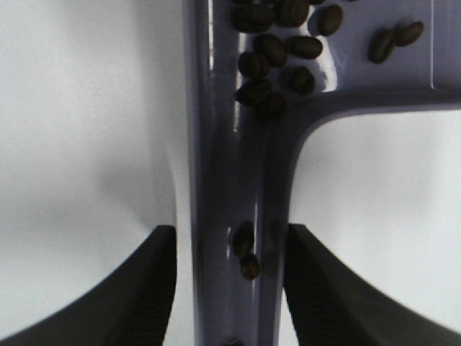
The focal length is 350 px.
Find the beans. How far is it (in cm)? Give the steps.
Location: (277, 51)
Edge pixels: (259, 36), (285, 62)
Apparent size = √((285 − 259)² + (62 − 36)²) = 37 px
Actual size ≈ 1.2 cm
Depth = focal length × actual size ÷ apparent size = 350 × 1.2 ÷ 37 = 11.4 cm
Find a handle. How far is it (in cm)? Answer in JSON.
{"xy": [230, 180], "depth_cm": 12.7}
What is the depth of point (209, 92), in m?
0.12
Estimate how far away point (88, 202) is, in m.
0.12
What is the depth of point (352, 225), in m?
0.14
